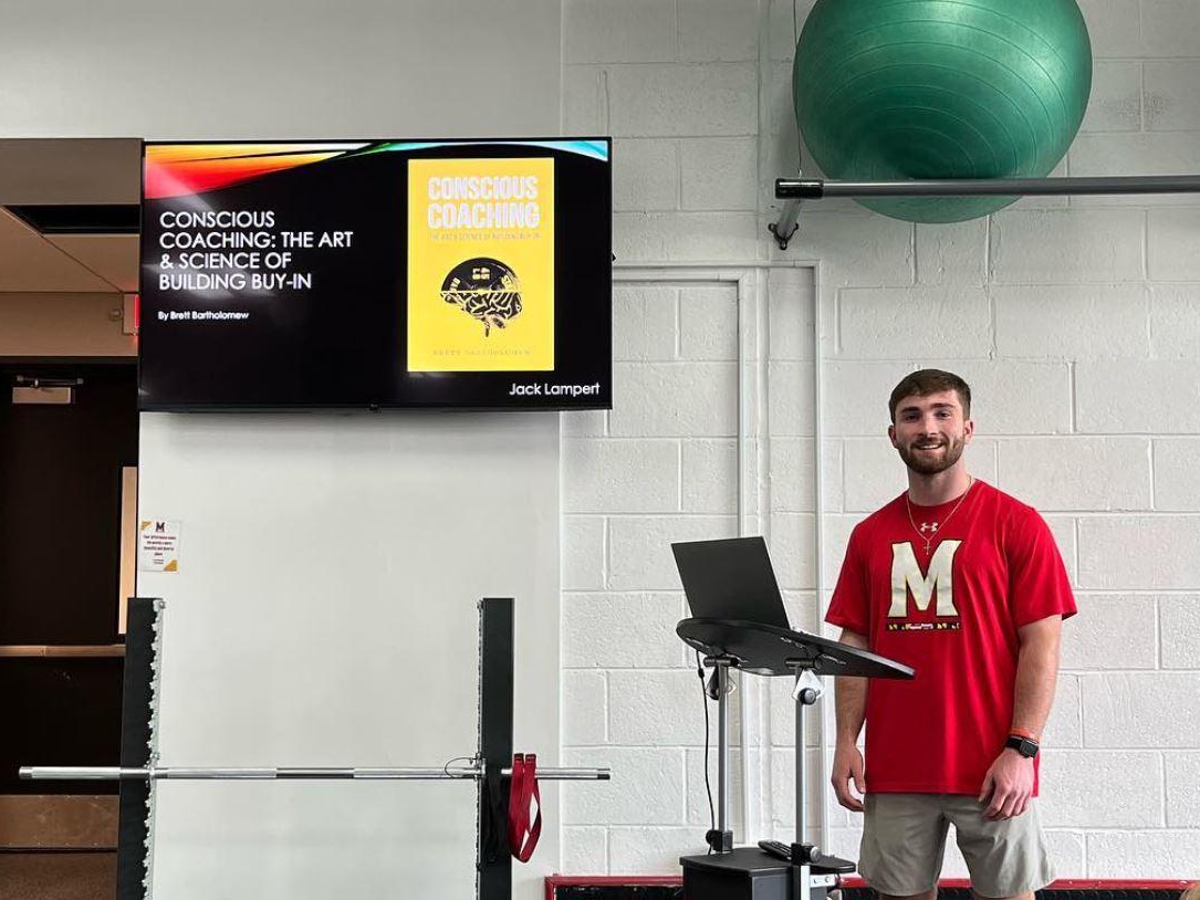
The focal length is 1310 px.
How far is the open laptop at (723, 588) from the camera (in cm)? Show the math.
Opposite edges: (672, 544), (789, 627)
Actual size ≈ 27.3 cm
Size in the image = √((789 − 672)² + (627 − 544)²) = 143 px
Distance = focal length × actual size ÷ size in the image = 1310 × 27.3 ÷ 143 = 250.1 cm
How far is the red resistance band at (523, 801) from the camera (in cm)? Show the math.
Opposite edges: (525, 753), (525, 863)
Actual size ≈ 22.2 cm
Size in the image = 863 − 753 = 110 px
Distance = focal length × actual size ÷ size in the image = 1310 × 22.2 ÷ 110 = 264.4 cm
